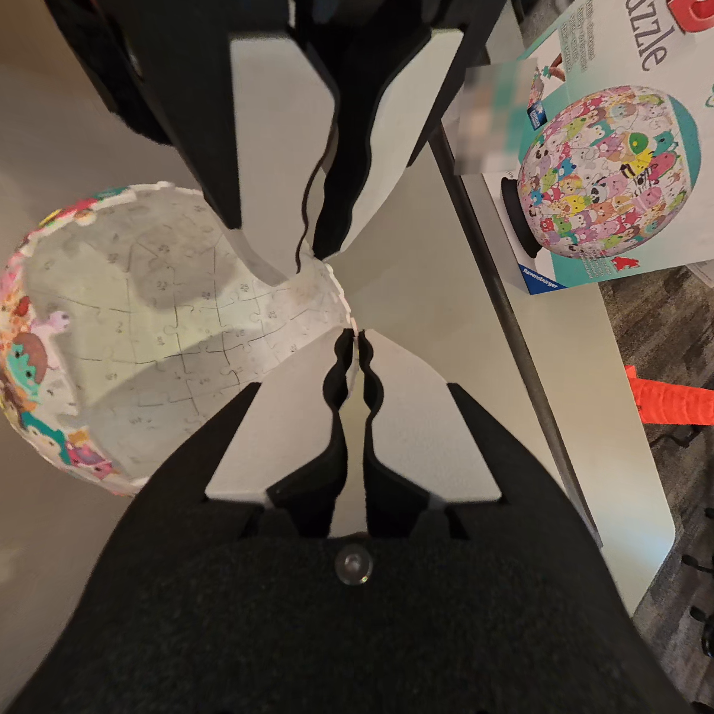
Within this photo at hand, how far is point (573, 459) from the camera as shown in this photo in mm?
358

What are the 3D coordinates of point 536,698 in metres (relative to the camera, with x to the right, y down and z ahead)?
(0.022, 0.042, 0.037)

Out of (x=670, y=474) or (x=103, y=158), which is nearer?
(x=103, y=158)

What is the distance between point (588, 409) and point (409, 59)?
0.43m

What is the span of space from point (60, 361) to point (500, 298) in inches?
12.98

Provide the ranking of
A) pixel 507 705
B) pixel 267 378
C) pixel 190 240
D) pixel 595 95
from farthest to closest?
1. pixel 595 95
2. pixel 190 240
3. pixel 267 378
4. pixel 507 705

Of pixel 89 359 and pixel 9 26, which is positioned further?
pixel 9 26

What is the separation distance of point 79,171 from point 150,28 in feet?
0.63

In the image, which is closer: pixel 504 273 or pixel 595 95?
pixel 595 95

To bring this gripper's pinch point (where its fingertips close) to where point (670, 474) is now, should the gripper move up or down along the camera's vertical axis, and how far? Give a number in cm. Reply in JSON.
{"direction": "down", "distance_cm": 71.6}

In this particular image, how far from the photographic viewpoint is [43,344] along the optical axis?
7.7cm

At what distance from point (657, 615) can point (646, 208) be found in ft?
8.68

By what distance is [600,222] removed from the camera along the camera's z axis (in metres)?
0.24

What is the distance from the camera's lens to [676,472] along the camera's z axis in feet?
6.03

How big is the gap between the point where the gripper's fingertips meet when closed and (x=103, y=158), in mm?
185

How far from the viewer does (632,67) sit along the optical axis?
0.19 meters

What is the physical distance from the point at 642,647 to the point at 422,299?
24.6 cm

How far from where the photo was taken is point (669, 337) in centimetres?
180.4

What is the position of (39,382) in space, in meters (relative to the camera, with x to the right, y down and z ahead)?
(-0.082, 0.007, 0.078)

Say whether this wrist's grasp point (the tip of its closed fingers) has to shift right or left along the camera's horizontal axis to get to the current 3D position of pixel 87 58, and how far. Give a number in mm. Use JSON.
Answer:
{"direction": "left", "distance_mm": 51}

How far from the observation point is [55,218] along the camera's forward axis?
0.294 ft

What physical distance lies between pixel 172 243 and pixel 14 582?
20.0cm

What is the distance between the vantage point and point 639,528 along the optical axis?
1.372 ft

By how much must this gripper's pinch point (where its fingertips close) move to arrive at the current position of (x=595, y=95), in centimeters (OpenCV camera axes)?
(16.6, -17.1, 6.5)

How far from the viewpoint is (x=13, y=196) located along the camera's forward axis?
0.16 m

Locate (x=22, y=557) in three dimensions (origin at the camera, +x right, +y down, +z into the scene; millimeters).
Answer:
(-180, 108, 161)

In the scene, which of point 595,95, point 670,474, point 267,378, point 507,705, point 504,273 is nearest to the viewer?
point 507,705
